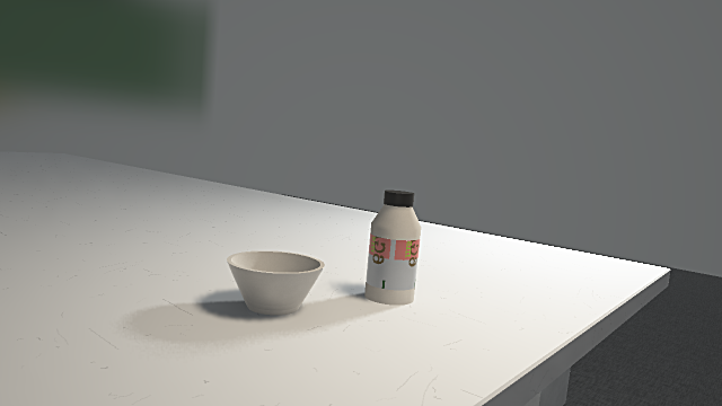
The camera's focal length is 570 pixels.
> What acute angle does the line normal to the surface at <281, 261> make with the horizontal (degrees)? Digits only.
25
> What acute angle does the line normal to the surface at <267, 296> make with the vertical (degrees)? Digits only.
63
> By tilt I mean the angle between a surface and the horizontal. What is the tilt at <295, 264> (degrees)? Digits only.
65
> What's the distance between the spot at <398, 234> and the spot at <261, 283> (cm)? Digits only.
15
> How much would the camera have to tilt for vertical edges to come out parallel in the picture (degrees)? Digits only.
7
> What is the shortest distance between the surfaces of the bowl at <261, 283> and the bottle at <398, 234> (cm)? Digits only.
6
